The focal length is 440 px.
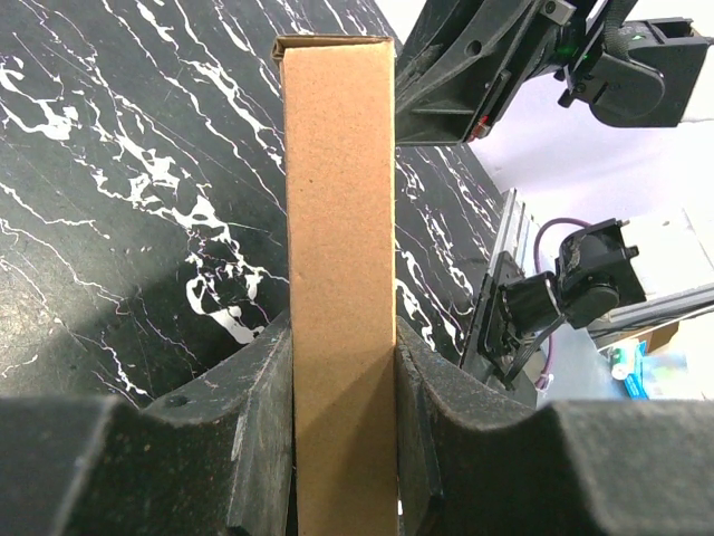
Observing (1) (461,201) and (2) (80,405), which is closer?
(2) (80,405)

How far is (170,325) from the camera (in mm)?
219

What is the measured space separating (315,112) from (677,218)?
1.446ft

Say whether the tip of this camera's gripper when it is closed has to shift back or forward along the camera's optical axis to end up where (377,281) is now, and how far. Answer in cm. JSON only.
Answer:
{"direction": "back", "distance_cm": 3.3}

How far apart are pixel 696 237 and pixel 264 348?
1.470 ft

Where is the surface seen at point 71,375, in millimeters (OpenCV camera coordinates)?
(-115, 44, 180)

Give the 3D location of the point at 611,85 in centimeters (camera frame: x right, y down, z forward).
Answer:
(18.2, -12.8, 29.8)

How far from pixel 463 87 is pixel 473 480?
0.845 ft

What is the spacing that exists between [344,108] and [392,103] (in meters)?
0.012

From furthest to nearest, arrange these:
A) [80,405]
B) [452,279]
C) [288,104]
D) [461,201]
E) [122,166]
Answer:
[461,201]
[452,279]
[122,166]
[288,104]
[80,405]

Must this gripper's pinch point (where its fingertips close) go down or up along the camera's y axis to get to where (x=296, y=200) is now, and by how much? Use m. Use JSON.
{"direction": "up", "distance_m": 0.037}

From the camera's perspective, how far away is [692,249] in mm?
397

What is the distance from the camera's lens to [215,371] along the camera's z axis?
0.308ft

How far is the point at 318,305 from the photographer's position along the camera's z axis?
117mm

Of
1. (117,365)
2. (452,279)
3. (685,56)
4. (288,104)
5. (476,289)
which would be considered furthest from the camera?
(476,289)

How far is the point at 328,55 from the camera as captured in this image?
10.8cm

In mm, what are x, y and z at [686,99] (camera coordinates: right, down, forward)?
(230, -117, 295)

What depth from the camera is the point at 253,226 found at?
11.23 inches

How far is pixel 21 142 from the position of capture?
7.86 inches

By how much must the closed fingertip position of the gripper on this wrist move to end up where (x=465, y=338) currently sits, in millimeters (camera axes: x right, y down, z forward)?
(117, 48, 283)

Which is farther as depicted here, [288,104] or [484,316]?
[484,316]

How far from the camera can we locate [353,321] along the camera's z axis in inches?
4.61

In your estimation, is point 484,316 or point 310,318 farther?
point 484,316

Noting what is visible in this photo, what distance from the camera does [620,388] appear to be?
0.780 m

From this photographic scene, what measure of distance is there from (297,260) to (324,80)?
0.046m

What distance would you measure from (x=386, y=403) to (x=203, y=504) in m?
0.067

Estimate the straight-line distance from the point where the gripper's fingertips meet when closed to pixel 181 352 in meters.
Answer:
0.109
